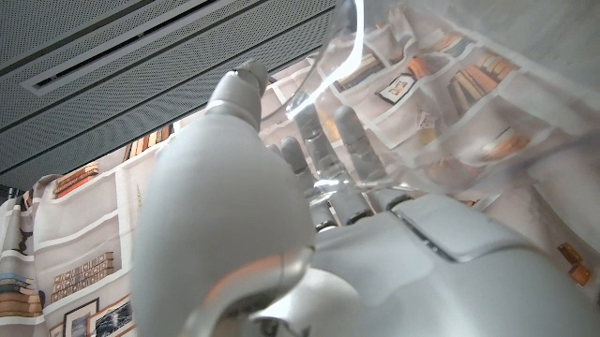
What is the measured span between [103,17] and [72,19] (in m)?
0.117

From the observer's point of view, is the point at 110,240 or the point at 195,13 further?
the point at 195,13

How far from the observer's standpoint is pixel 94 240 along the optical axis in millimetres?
563

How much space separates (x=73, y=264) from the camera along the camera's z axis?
0.535 meters

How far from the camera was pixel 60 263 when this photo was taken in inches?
21.22

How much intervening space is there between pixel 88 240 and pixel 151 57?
0.994 metres

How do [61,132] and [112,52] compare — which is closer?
[112,52]

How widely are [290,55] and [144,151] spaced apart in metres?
1.138

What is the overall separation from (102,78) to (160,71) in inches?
11.28

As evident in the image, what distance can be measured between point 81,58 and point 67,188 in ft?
2.574

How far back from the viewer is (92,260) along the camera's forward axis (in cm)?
53.6

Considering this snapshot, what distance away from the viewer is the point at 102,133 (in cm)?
134.7

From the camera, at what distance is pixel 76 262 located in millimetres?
537

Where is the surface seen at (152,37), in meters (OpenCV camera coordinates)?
(-0.755, -0.659, 1.101)

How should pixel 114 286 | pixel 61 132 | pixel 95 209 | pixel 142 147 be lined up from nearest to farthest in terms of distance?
pixel 114 286, pixel 95 209, pixel 142 147, pixel 61 132

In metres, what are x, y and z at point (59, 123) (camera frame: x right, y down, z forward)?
(-1.374, -0.271, 1.217)

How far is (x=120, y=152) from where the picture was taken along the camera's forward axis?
691mm

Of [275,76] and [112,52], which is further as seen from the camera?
[112,52]

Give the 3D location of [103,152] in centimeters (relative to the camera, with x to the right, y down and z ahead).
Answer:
(-131.8, -13.6, 143.3)

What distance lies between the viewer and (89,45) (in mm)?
1030

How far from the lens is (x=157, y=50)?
1.149 meters

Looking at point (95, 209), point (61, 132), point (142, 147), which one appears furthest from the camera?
point (61, 132)

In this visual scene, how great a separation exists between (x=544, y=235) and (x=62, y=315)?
103.8cm
